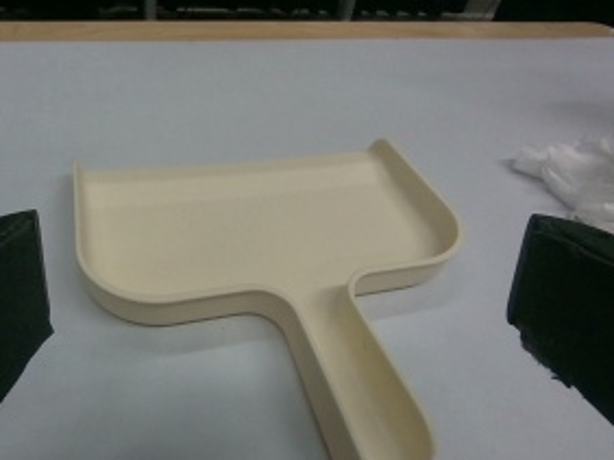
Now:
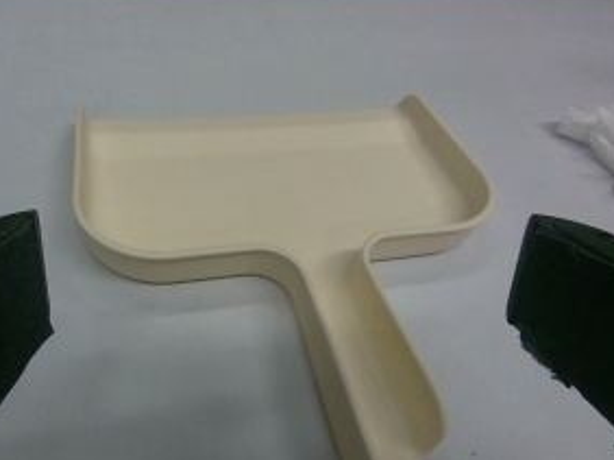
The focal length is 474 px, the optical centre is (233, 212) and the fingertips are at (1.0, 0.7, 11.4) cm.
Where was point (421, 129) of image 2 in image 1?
[392, 170]
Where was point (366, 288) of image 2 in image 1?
[354, 321]
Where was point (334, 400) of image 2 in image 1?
[331, 427]
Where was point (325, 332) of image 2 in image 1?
[318, 363]
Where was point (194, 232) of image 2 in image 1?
[190, 275]
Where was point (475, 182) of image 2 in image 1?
[444, 217]
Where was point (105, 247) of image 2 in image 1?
[107, 293]
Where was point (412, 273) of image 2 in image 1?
[394, 305]
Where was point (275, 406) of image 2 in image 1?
[275, 437]
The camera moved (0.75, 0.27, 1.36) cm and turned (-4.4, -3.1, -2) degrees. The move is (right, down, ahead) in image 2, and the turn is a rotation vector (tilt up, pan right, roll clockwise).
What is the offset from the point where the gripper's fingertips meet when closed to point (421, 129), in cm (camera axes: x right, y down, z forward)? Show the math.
Match in image 1: (392, 170)
Lens distortion: small
Corrected for the turn = (392, 170) rotated by (4.4, 3.1, 2) degrees = (425, 138)
Disparity in y = 138 - 129 = 9 px, too small to triangulate
Depth ≈ 24.3 cm
Right of the camera = (x - centre x) * depth / focal length = (421 - 233) * 24.3 / 474 = 9.6 cm
Down from the camera = (y - centre y) * depth / focal length = (129 - 212) * 24.3 / 474 = -4.3 cm
From the fingertips = (right, down, depth) - fingertips = (9.6, -4.3, 24.3) - (1.0, 0.7, 11.4) = (8.6, -5.0, 12.9) cm
Between the fingers? no
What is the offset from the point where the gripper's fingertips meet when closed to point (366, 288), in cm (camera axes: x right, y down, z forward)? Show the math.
Match in image 1: (354, 321)
Lens distortion: small
Corrected for the turn = (354, 321) rotated by (4.4, 3.1, 2) degrees = (376, 289)
Disparity in x = 376 - 366 = 10 px
Pixels from centre = 376 - 233 = 143 px
Depth = (focal length * move right - pixels from centre * move ahead) / disparity = (474 * 0.75 - 143 * 1.36) / 10 = (355.5 - 194.48) / 10 = 161.02 / 10 = 16.1 cm
Right of the camera = (x - centre x) * depth / focal length = (366 - 233) * 16.1 / 474 = 4.5 cm
Down from the camera = (y - centre y) * depth / focal length = (288 - 212) * 16.1 / 474 = 2.6 cm
From the fingertips = (right, down, depth) - fingertips = (4.5, 2.6, 16.1) - (1.0, 0.7, 11.4) = (3.5, 1.9, 4.7) cm
Between the fingers? no
